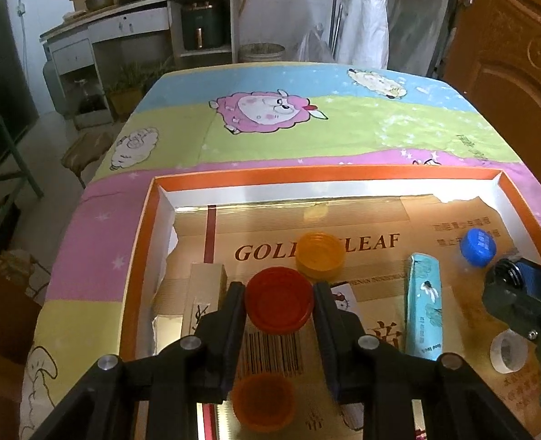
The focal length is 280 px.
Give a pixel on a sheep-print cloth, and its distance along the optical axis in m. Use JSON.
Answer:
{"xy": [307, 118], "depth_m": 0.287}

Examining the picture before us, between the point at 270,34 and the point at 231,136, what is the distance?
169.1cm

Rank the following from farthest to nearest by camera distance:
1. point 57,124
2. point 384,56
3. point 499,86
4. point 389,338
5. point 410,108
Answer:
point 57,124, point 384,56, point 499,86, point 410,108, point 389,338

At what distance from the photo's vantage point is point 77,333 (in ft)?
0.444

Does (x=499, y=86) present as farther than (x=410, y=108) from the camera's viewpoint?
Yes

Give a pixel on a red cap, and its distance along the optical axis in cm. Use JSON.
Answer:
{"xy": [279, 300], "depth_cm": 11.5}

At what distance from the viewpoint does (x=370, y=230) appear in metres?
0.185

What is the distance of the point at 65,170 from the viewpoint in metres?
1.239

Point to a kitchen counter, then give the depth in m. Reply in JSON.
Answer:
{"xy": [139, 14], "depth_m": 0.998}

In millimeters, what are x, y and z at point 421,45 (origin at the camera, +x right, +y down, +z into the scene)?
(711, -832, 988)

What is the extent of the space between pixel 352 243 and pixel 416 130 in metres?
0.197

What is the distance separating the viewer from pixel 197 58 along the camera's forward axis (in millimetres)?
1332

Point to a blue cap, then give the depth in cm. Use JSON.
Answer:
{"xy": [478, 245], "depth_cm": 15.9}

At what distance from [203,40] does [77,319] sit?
1538 mm

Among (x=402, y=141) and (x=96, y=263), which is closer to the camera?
(x=96, y=263)

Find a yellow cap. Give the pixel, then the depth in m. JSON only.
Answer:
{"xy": [320, 254], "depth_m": 0.162}

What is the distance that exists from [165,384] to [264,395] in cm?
6.8

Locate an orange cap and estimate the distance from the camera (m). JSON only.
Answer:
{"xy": [263, 402], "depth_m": 0.109}

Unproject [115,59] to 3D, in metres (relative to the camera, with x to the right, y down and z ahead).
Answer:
(-0.975, -0.989, 1.329)

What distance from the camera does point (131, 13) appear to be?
38.72 inches

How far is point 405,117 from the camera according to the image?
30.0 centimetres

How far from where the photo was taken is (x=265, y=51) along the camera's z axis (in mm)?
1493

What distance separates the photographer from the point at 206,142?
259 millimetres
